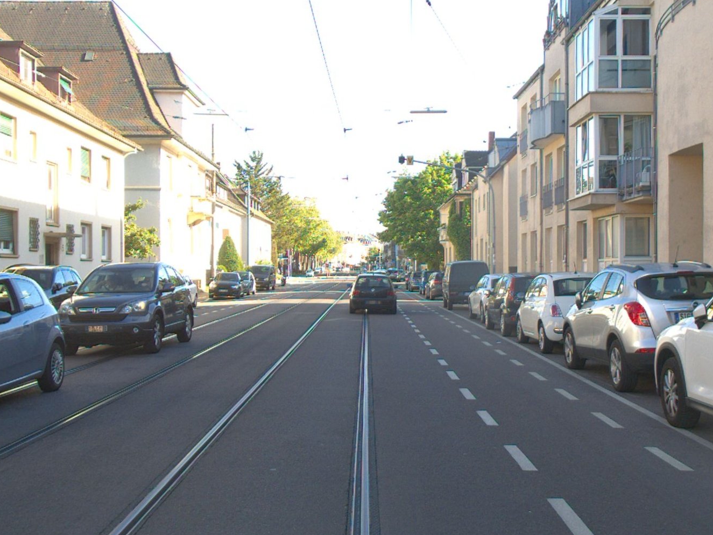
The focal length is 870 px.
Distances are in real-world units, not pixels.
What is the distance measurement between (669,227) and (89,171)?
24.2 meters

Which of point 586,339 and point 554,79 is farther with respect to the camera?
point 554,79

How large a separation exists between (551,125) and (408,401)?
71.7 ft

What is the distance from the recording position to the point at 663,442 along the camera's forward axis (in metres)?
8.03

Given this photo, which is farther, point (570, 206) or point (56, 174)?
point (56, 174)

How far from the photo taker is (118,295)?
1597cm

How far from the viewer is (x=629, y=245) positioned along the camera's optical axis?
24518 millimetres

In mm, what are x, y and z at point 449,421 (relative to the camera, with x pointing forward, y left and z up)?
(8937, -962, -1511)

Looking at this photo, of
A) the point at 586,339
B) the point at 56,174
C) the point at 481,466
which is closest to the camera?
the point at 481,466

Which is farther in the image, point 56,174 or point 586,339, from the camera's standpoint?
point 56,174

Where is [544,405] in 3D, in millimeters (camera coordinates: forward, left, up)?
(10063, -2196, -1526)

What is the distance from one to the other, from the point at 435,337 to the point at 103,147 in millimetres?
22450

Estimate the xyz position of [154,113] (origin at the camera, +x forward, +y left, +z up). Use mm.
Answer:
(49977, 11516, 8352)

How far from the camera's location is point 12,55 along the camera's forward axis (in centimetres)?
3096

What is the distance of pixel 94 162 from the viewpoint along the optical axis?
36339 millimetres

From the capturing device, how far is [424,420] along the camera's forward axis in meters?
8.82

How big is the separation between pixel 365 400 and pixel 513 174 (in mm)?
37565

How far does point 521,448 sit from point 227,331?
1465 cm

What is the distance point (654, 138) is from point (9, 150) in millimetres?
20024

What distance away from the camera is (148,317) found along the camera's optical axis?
1568 cm

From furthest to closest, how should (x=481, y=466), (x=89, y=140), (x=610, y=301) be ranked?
(x=89, y=140), (x=610, y=301), (x=481, y=466)

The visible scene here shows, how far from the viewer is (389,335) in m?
20.8

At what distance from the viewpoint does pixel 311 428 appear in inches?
328
